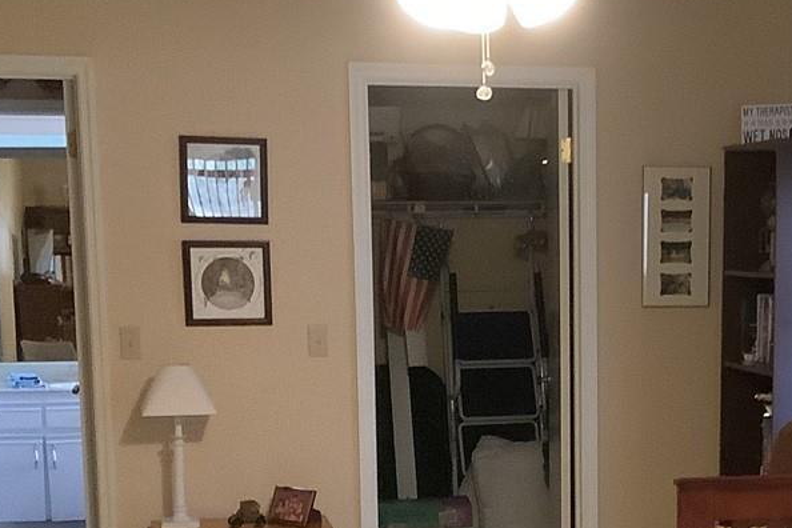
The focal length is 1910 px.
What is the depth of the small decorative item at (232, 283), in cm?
670.2
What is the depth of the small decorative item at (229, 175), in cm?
661.9
